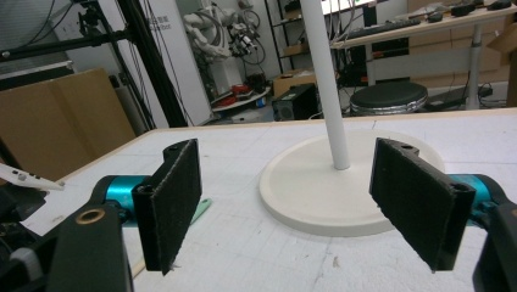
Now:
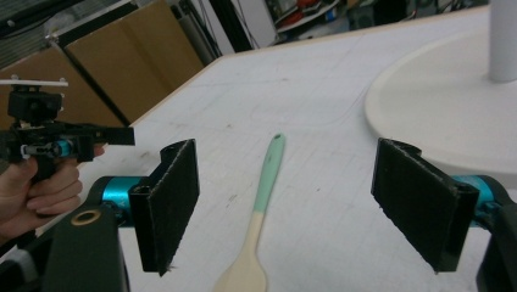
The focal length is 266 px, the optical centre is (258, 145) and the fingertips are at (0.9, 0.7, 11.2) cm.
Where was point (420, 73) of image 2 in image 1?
[298, 160]
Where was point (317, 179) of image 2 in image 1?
[218, 236]
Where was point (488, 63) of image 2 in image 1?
[332, 157]
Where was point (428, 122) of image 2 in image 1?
[296, 194]
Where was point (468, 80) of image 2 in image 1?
[323, 167]
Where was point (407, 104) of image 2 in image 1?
[286, 180]
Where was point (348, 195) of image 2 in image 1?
[238, 247]
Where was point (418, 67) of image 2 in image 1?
[298, 155]
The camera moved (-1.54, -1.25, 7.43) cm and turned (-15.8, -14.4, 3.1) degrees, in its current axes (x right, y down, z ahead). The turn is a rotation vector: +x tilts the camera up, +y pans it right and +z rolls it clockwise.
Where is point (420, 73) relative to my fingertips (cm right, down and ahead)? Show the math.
Same point in image 1: (298, 160)
Lens distortion: small
Without the rotation = (298, 160) rotated by (15.8, 14.4, -3.1) degrees = (372, 79)
Shift in x = 372 - 420 = -48 px
Pixels from centre = 372 - 258 = 114 px
Depth = (focal length × move right - pixels from centre × move ahead) / shift = (266 × (-1.54) - 114 × 7.43) / (-48) = (-409.64 - 847.02) / (-48) = -1256.66 / (-48) = 26.2 cm
Right of the camera = (x - centre x) × depth / focal length = (420 - 258) × 26.2 / 266 = 16.0 cm
Down from the camera = (y - centre y) × depth / focal length = (73 - 145) × 26.2 / 266 = -7.1 cm
From the fingertips = (right, down, depth) - fingertips = (16.0, -7.1, 26.2) - (0.9, 0.7, 11.2) = (15.1, -7.8, 15.0) cm
Between the fingers? no
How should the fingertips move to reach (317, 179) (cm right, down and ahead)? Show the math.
Same point in image 1: (218, 236)
Lens distortion: small
Without the rotation = (218, 236) rotated by (15.8, 14.4, -3.1) degrees = (289, 159)
Shift in x = 289 - 317 = -28 px
Pixels from centre = 289 - 258 = 31 px
Depth = (focal length × move right - pixels from centre × move ahead) / shift = (266 × (-1.54) - 31 × 7.43) / (-28) = (-409.64 - 230.33) / (-28) = -639.97 / (-28) = 22.9 cm
Right of the camera = (x - centre x) × depth / focal length = (317 - 258) × 22.9 / 266 = 5.1 cm
Down from the camera = (y - centre y) × depth / focal length = (179 - 145) × 22.9 / 266 = 2.9 cm
From the fingertips = (right, down, depth) - fingertips = (5.1, 2.9, 22.9) - (0.9, 0.7, 11.2) = (4.2, 2.2, 11.7) cm
Between the fingers? no
